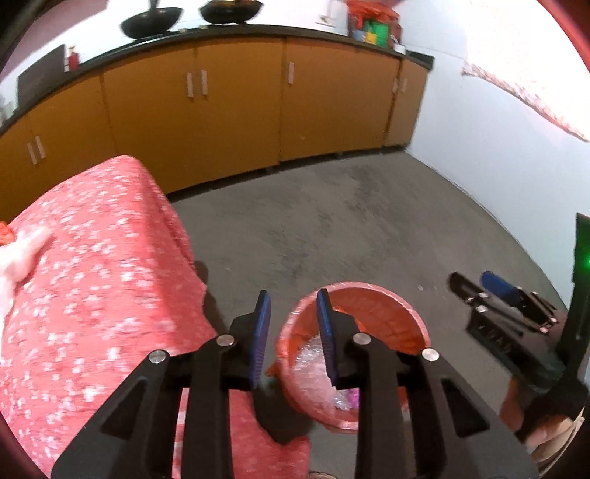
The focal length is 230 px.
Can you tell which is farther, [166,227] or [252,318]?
[166,227]

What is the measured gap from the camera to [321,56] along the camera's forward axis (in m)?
0.799

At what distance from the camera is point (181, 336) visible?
0.511 feet

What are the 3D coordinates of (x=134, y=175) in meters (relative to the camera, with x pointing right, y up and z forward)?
(-0.247, 0.099, 0.277)

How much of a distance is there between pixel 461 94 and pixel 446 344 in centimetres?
151.0

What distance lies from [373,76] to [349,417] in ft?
4.737

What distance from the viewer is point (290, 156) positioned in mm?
1146

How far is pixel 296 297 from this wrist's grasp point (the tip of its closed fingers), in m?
0.588

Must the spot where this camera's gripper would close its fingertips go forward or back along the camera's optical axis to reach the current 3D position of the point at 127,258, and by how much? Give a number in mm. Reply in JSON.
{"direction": "forward", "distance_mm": 29}

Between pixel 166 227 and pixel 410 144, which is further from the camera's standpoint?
pixel 410 144

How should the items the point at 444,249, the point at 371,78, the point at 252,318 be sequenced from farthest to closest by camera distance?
the point at 371,78 > the point at 444,249 > the point at 252,318

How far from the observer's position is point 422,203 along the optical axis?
1.109 m

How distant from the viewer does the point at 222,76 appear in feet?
2.273

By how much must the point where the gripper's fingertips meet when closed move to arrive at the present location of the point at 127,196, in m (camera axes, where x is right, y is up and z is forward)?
(-0.206, 0.087, 0.091)

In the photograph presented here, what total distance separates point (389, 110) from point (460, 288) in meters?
1.460

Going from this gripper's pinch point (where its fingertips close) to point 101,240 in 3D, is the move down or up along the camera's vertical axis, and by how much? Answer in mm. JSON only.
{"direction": "up", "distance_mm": 34}

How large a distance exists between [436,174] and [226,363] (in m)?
1.798

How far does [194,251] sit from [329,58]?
3.470 feet

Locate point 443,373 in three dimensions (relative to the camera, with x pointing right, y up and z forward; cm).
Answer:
(5.0, -4.5, 5.4)

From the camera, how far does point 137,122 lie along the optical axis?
0.633 metres

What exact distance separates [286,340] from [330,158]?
124.0 centimetres

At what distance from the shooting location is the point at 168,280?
0.219 metres

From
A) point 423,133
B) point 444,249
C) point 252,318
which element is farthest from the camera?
point 423,133

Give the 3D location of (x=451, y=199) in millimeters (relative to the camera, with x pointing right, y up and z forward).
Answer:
(995, 254, 1181)

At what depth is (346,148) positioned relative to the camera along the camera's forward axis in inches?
50.88

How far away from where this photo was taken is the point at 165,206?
1.412ft

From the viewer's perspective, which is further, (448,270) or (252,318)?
(448,270)
